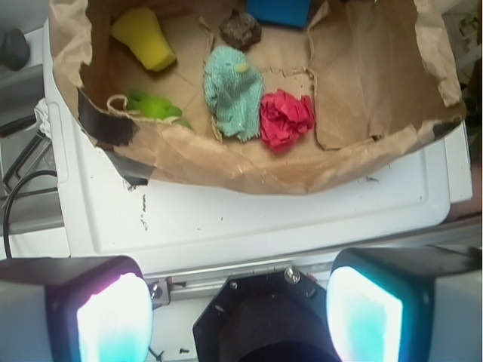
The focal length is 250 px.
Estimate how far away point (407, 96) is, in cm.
20.5
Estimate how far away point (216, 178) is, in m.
0.14
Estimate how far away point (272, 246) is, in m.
0.26
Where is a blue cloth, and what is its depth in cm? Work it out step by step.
Pixel: (232, 93)
Opposite edges: (229, 137), (236, 49)
Span in pixels = √((236 - 229)² + (137 - 49)²) = 88 px
Physical span ≈ 7.6 cm
Distance from the camera = focal length × physical span / span in pixels = 250 × 7.6 / 88 = 21.6 cm
